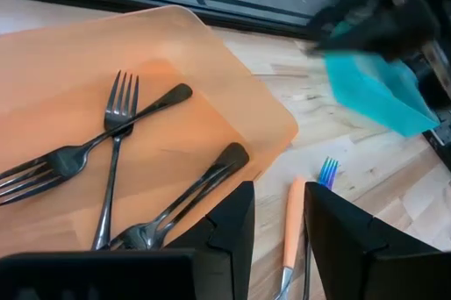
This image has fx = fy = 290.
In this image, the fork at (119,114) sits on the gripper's left.
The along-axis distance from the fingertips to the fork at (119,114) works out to 6.4 in.
